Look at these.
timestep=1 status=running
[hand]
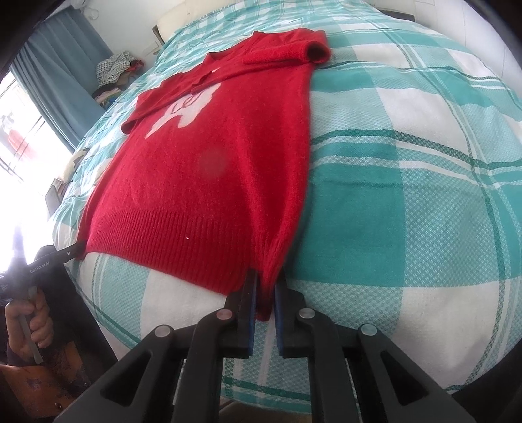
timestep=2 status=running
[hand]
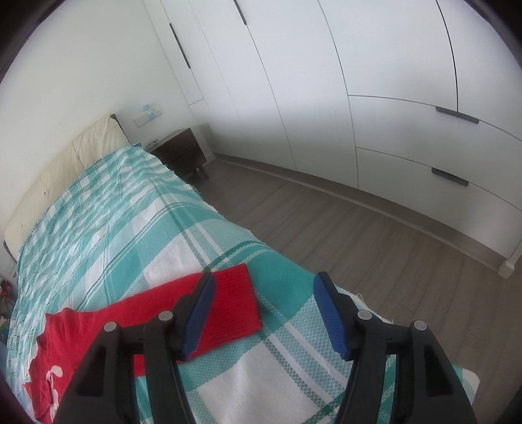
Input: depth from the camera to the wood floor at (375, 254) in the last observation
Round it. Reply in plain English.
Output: It's 67 cm away.
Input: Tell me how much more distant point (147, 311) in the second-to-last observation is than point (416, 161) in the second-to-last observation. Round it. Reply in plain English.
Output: Around 3 cm, I think.
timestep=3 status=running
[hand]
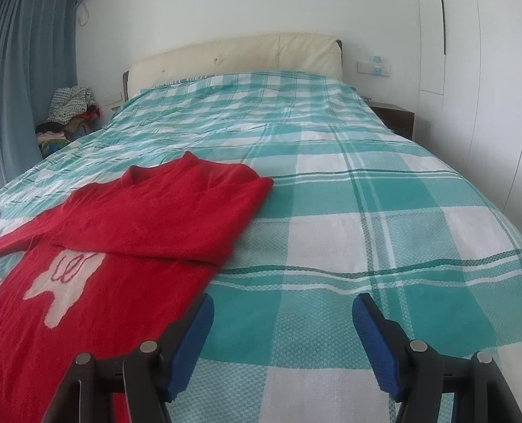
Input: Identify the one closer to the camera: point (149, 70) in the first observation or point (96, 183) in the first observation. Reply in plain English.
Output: Point (96, 183) in the first observation is closer.
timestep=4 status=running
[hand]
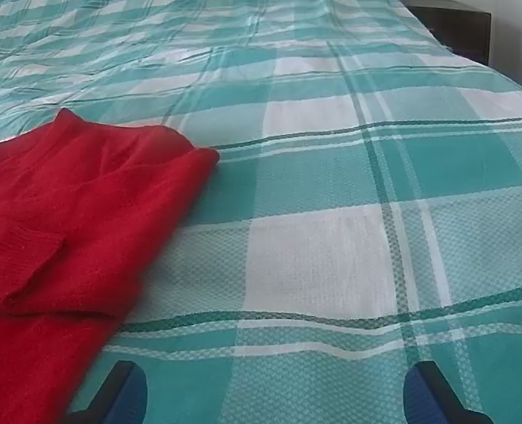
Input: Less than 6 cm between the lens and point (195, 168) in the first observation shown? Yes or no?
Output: No.
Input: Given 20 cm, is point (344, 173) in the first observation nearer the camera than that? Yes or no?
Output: Yes.
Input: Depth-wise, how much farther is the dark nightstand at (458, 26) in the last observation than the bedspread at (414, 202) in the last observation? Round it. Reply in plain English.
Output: I'd say 108 cm.
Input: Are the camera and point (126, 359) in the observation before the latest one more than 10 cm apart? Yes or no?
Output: No.
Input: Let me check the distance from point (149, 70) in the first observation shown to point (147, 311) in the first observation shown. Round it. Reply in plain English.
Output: Somewhere around 174 cm.
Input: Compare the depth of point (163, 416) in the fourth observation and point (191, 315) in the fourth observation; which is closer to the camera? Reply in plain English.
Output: Looks like point (163, 416) in the fourth observation.
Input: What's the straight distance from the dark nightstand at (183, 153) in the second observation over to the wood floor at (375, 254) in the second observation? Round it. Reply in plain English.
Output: They're about 141 cm apart.
